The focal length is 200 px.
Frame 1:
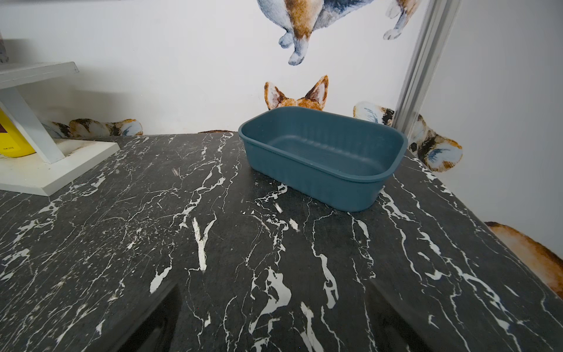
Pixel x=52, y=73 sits 31.5 cm from the camera.
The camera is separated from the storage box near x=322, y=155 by 38.2 cm.
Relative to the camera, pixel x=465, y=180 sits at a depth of 32.8 cm.
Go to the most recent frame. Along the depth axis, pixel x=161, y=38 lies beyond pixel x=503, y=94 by 13.6 cm.
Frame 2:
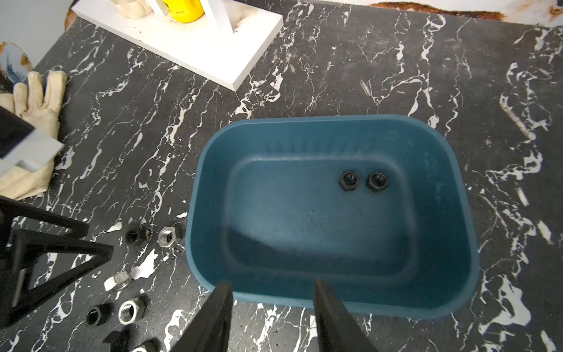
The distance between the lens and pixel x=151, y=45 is 36.5 cm.
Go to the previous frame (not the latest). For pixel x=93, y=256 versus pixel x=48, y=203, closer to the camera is pixel x=93, y=256.
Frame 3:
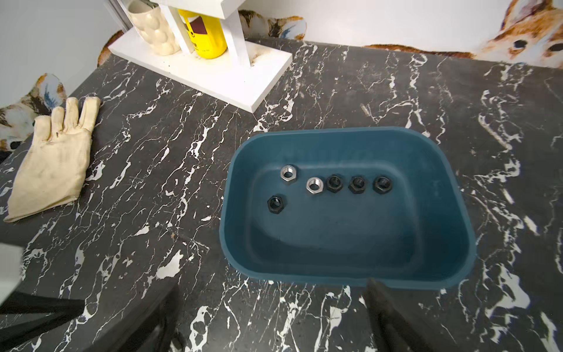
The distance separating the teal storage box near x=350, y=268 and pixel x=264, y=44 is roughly 46.3 cm.
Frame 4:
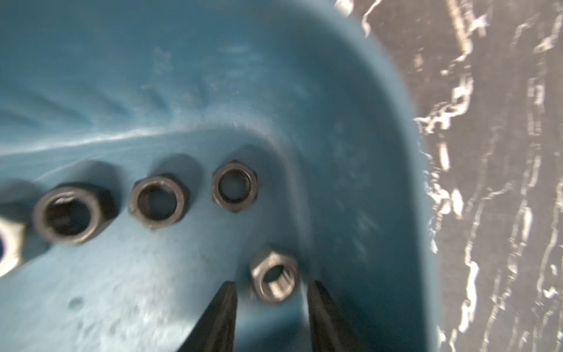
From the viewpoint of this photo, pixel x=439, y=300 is 14.9 cm away.
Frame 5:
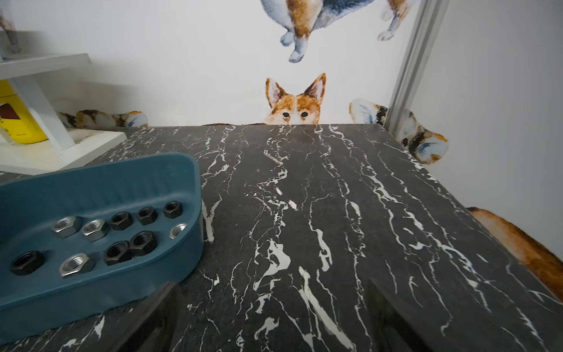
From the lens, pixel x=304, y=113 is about 50.9 cm away.
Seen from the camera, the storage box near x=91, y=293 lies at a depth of 16.1 cm.
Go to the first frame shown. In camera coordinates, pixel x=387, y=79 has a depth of 42.9 cm.
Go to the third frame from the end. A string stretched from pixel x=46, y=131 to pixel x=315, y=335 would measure 60.9 cm.
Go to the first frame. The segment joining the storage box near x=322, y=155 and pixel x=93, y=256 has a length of 36.4 cm.
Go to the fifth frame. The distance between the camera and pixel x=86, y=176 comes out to 25.8 cm.
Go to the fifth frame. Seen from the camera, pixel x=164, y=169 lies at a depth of 28.3 cm.
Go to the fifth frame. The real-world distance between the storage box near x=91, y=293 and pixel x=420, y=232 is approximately 33.9 cm.
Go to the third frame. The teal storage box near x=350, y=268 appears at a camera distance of 23.6 cm.
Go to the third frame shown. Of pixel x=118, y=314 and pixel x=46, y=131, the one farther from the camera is pixel x=46, y=131.
